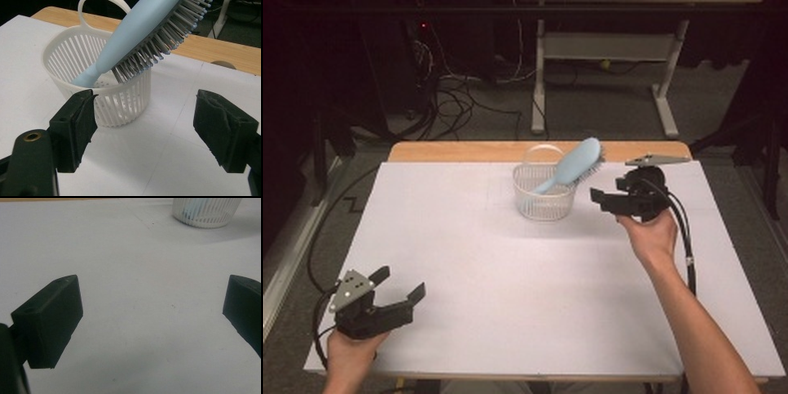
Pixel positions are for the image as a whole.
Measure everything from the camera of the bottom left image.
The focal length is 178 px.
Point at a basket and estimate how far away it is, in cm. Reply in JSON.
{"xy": [205, 212], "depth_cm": 31.4}
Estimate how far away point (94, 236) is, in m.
0.276
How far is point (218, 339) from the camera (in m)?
0.170
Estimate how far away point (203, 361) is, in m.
0.153
